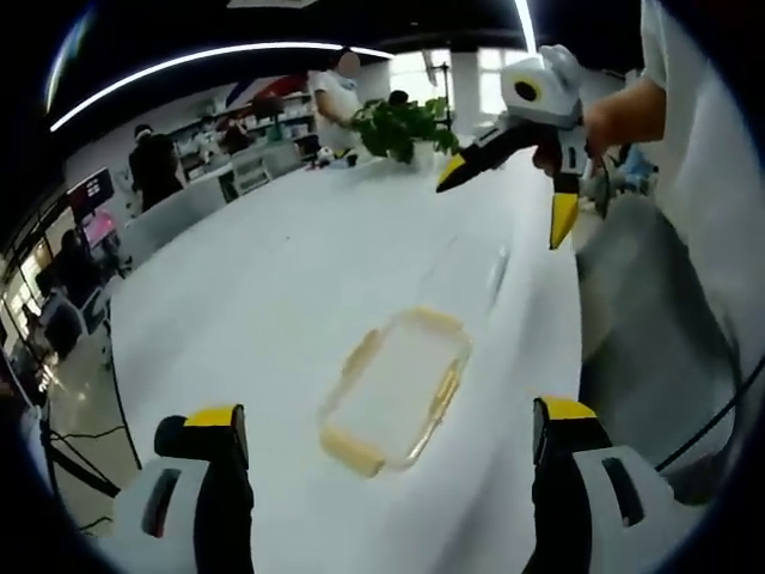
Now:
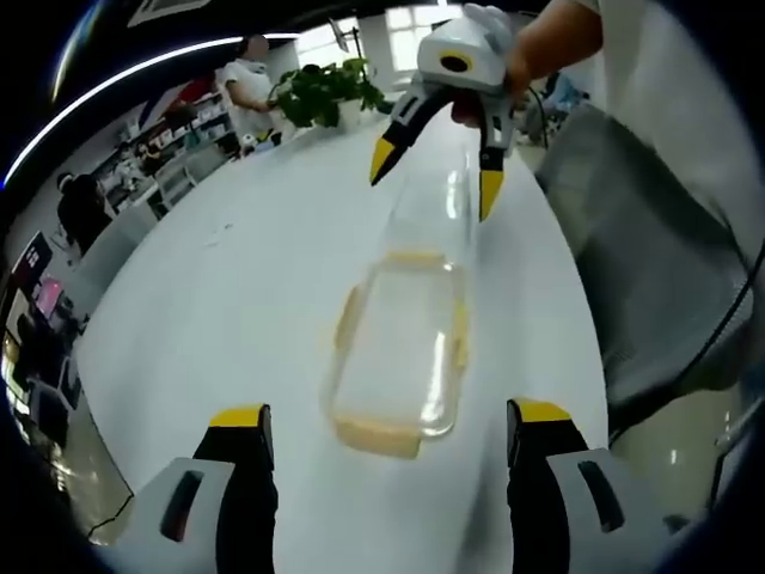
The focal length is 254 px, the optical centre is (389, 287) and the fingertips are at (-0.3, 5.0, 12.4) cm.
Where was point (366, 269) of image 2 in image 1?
[389, 317]
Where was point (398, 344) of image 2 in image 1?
[394, 388]
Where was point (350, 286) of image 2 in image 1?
[370, 328]
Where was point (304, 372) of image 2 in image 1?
[311, 388]
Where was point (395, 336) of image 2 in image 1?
[394, 381]
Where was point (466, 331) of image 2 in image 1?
[450, 395]
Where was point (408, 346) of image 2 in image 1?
[401, 391]
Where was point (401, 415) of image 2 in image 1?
[376, 442]
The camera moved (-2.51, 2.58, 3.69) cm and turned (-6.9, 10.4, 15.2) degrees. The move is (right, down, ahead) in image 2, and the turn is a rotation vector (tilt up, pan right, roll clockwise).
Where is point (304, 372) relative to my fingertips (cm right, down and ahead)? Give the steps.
Match in image 1: (311, 388)
Lens distortion: too large to triangulate
Depth by eye: about 21.7 cm
Right of the camera: about -7.9 cm
Down from the camera: about 7.8 cm
Offset = (right, down, depth) - fingertips = (-7.9, 7.8, 21.7) - (-0.3, 5.0, 12.4) = (-7.6, 2.8, 9.3) cm
Between the fingers? no
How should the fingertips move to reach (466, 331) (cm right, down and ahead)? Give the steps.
Match in image 1: (450, 395)
Lens distortion: too large to triangulate
Depth by eye: about 21.8 cm
Right of the camera: about 6.9 cm
Down from the camera: about 3.9 cm
Offset = (right, down, depth) - fingertips = (6.9, 3.9, 21.8) - (-0.3, 5.0, 12.4) = (7.2, -1.1, 9.4) cm
Between the fingers? no
